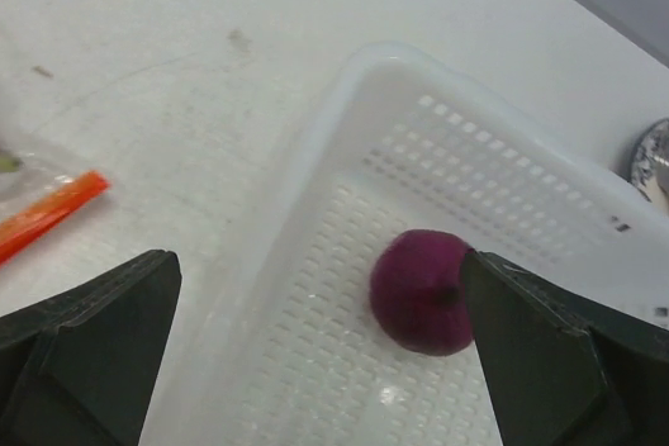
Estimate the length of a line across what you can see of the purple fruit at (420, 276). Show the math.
True size ~ 7.1 cm
Edges: (420, 229), (420, 352)
Size in the image = 352 - 229 = 123 px
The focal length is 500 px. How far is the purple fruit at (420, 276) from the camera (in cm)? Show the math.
Depth = focal length * true size / size in the image = 500 * 7.1 / 123 = 28.9 cm
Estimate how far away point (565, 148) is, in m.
0.28
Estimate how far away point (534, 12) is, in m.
0.48
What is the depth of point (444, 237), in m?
0.29
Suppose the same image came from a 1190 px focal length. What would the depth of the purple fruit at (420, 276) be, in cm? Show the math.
Depth = focal length * true size / size in the image = 1190 * 7.1 / 123 = 68.7 cm
